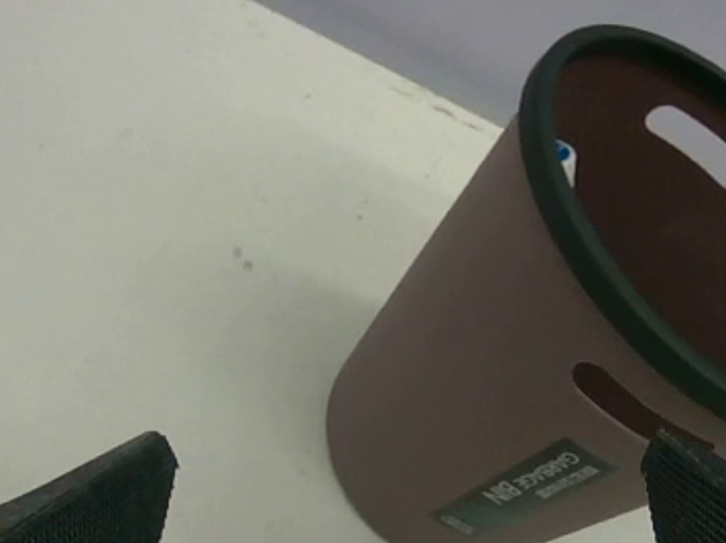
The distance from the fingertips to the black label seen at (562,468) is 7 inches.
